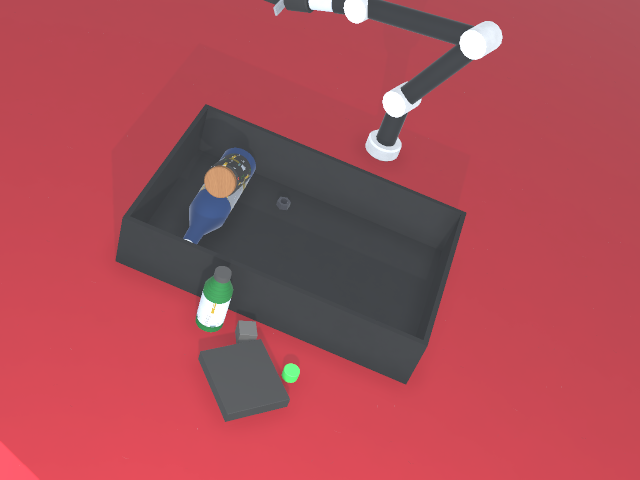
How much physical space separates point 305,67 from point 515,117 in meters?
0.58

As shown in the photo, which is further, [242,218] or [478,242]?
[478,242]

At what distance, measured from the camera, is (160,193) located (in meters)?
1.89

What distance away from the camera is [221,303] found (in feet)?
5.51

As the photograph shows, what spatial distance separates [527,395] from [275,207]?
648 mm

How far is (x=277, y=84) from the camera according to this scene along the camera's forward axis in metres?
2.32

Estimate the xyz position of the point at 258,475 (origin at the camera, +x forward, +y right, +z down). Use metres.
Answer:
(1.556, -0.102, 0.390)

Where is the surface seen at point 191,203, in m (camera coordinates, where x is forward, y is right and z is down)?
(1.878, -0.257, -0.073)

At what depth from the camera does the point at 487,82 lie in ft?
8.48

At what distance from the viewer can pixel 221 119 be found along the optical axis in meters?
2.00

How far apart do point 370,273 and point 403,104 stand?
41.1 centimetres

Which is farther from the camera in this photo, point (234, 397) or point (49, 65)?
point (49, 65)

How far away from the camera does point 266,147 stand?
2015 mm

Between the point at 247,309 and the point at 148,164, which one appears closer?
the point at 247,309

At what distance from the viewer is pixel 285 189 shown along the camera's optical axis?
81.02 inches

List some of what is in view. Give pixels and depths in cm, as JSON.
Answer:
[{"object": "jar", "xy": [227, 175], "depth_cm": 178.8}, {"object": "cube", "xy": [246, 331], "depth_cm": 171.6}]

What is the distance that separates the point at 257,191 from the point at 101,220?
350mm

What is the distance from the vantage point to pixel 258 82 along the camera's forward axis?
7.573 feet
